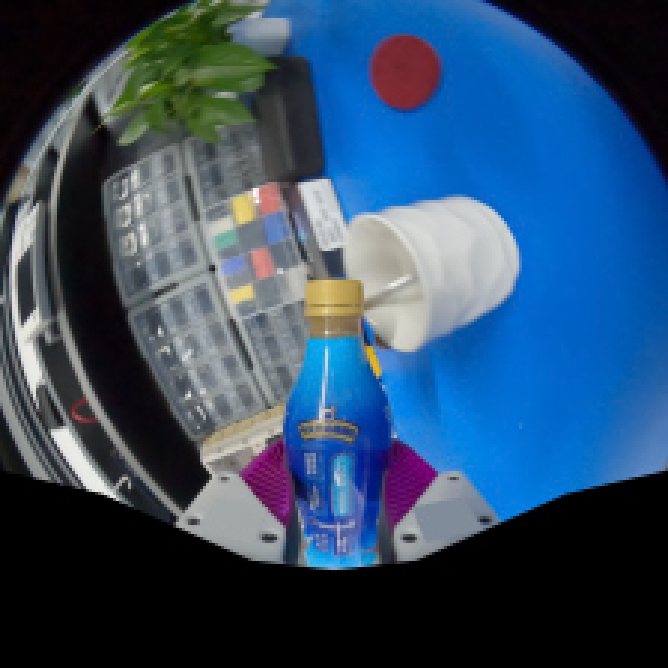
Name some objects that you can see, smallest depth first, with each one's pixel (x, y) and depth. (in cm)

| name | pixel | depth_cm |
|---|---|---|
| white ribbed cup | [463, 257] | 11.6 |
| clear plastic organizer box | [153, 237] | 34.5 |
| clear plastic organizer box | [219, 171] | 36.6 |
| clear plastic organizer box | [186, 338] | 40.0 |

